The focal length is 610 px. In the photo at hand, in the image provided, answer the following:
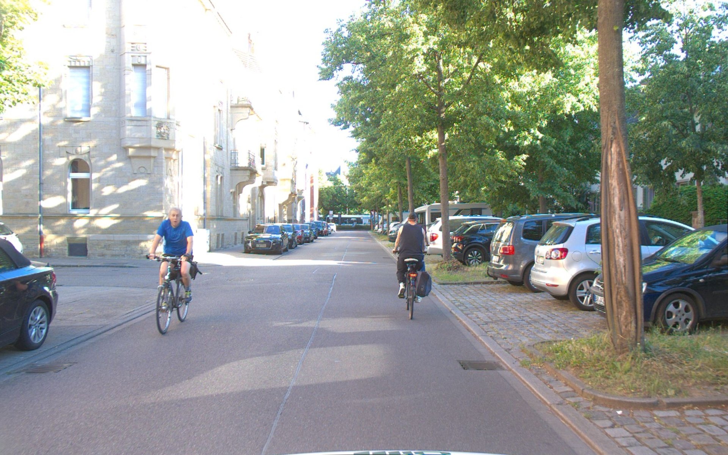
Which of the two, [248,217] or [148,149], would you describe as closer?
[148,149]

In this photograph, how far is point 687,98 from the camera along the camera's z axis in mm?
16589

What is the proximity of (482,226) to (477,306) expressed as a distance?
1047cm

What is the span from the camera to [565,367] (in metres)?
6.32

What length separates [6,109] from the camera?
1474 cm

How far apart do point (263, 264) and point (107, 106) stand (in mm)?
8939

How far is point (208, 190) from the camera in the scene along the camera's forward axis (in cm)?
3102

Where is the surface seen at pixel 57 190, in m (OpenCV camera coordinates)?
(-12.36, -1.24, 24.24)

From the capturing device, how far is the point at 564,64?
824cm

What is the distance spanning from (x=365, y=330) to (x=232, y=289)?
6044mm

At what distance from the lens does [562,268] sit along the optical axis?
10.7 metres

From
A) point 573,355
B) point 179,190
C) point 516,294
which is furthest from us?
point 179,190

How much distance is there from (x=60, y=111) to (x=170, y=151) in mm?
4516

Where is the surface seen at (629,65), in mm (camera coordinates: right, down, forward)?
(2629, -1533, 6201)

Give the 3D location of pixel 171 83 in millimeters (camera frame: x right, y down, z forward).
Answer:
(-8012, -5366, 24654)

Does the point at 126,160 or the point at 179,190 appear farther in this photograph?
the point at 179,190

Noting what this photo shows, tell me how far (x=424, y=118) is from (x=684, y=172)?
7261 mm

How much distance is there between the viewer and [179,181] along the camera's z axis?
87.2 ft

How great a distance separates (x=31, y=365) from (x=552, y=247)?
27.2 feet

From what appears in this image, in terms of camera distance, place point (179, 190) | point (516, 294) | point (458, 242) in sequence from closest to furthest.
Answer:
point (516, 294)
point (458, 242)
point (179, 190)

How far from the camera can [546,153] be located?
2546 cm

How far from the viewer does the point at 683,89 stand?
54.0 ft

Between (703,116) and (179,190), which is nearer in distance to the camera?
(703,116)
